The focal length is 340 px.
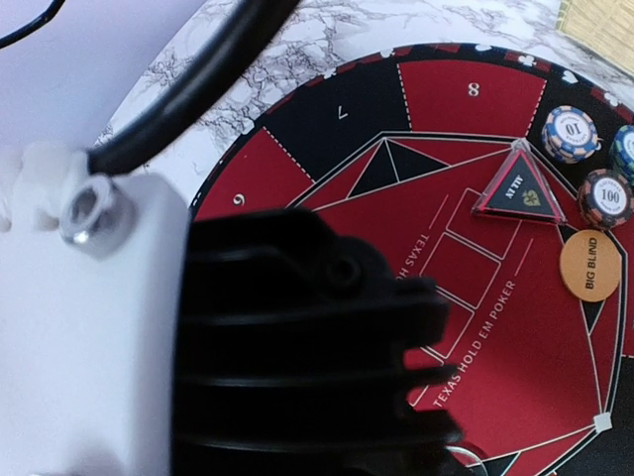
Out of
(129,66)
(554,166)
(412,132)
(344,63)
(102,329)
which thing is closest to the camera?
(102,329)

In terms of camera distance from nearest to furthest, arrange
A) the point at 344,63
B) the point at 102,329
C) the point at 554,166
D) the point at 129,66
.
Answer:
1. the point at 102,329
2. the point at 554,166
3. the point at 344,63
4. the point at 129,66

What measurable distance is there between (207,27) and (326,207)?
377mm

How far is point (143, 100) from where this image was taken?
436 millimetres

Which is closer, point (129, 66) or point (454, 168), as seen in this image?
point (454, 168)

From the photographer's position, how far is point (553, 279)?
0.18 meters

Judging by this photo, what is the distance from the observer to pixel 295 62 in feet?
1.09

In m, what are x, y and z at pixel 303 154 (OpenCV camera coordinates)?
(-0.004, -0.069, 0.287)

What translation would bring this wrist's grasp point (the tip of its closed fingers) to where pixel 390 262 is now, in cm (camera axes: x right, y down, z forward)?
(5.5, -3.3, 13.8)

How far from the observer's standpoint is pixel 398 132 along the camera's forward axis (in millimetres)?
259

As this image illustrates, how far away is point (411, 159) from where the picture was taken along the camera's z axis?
248 millimetres

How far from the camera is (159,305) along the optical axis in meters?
0.02

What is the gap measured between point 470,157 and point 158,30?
0.52 metres

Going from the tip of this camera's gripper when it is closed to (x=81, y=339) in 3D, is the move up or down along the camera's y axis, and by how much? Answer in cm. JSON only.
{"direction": "up", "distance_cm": 4.3}

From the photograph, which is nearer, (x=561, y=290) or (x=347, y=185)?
(x=561, y=290)

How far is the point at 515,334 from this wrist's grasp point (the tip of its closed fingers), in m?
0.16

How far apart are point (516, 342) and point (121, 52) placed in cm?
62.4

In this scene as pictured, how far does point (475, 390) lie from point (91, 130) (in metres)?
0.62

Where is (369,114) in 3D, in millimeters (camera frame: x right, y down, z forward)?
(52, -102, 274)

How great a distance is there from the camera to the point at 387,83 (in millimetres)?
277

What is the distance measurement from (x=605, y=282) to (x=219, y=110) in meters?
0.39

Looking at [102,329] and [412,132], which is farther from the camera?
[412,132]

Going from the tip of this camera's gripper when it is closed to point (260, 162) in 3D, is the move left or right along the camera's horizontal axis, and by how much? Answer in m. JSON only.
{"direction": "left", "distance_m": 0.045}

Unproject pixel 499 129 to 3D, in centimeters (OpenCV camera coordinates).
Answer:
(14.7, -8.1, 22.6)

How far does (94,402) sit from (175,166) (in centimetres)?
36.8

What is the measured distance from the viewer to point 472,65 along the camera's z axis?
0.25 m

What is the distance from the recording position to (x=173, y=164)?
0.36 m
